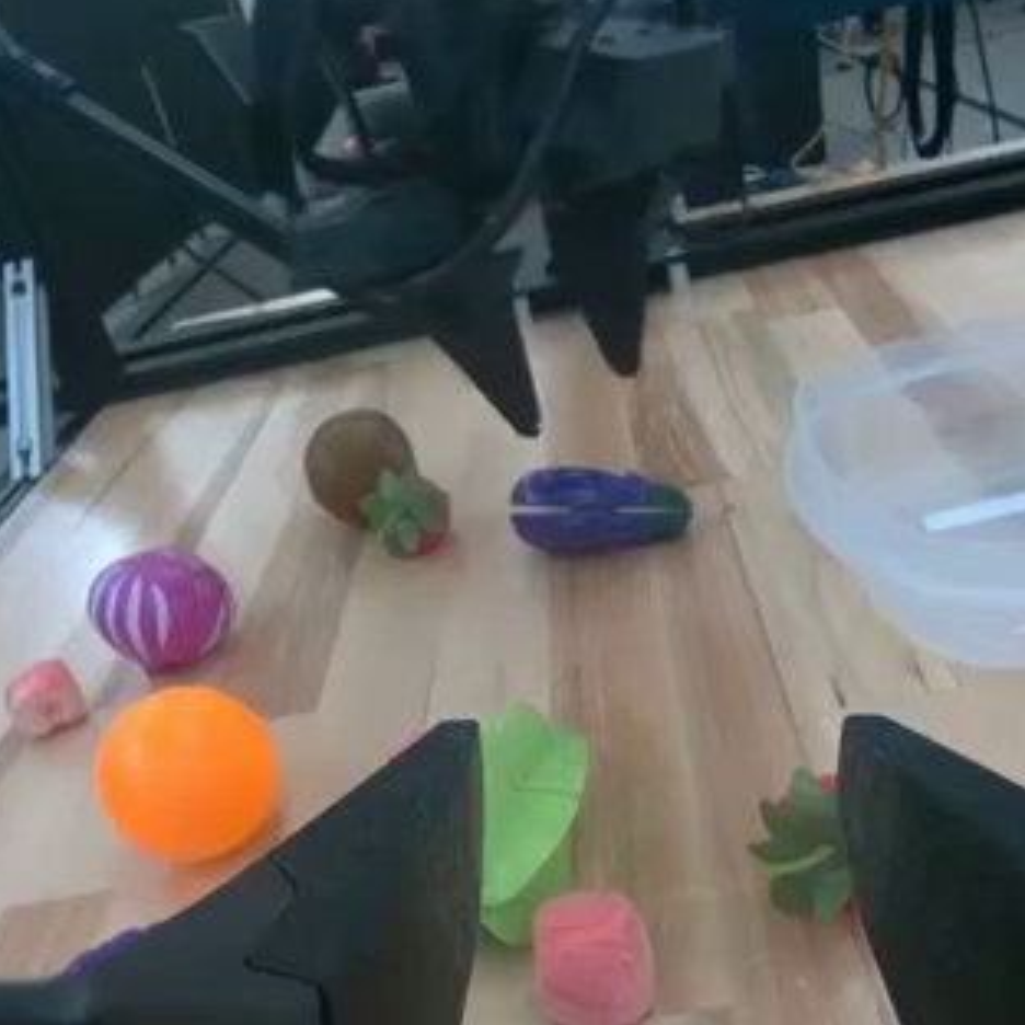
If an outpainting tool extended the scene outward past the magenta white-striped ball, away from the purple eggplant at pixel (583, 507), which border would grow, right or left? -> left
From which side of the photo should a sideways-moving cover start so that the kiwi stays visible longer than the purple eggplant, right or left? -> right
If the small red strawberry at pixel (409, 504) and the magenta white-striped ball were packed in a box in reverse order from how the photo shows them, which side would the magenta white-striped ball be on, right or left? -> right
